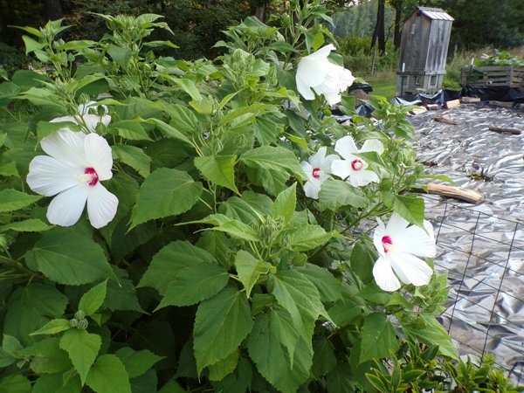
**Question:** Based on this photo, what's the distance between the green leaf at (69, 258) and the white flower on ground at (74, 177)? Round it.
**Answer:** 14 centimetres

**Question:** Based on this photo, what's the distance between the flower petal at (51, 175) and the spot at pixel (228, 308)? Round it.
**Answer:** 38 centimetres

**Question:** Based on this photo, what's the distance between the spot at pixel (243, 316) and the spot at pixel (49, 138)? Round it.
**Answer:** 45 centimetres

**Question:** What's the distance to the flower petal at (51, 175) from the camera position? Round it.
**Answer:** 97 centimetres

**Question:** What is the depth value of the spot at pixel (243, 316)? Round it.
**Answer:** 95 centimetres

